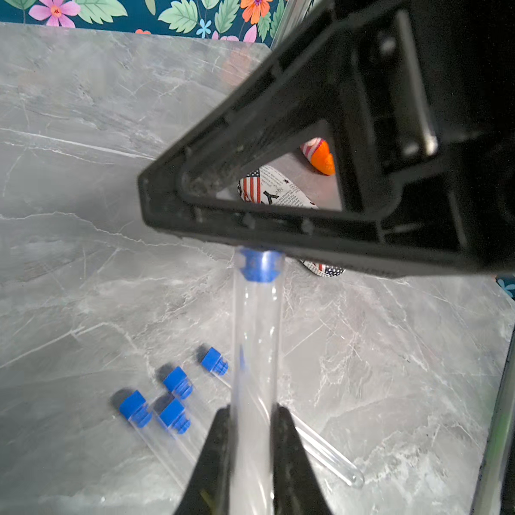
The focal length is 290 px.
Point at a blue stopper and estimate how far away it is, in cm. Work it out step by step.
Location: (135, 412)
Edge pixels: (126, 399), (148, 423)
Span in the image = √((148 - 126)² + (423 - 399)²) = 33 px
Real span ≈ 2.1 cm
Distance = focal length · real span / span in the image = 290 · 2.1 / 33 = 18.5 cm
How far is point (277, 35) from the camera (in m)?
0.644
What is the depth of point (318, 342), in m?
0.293
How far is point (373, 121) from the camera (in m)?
0.064
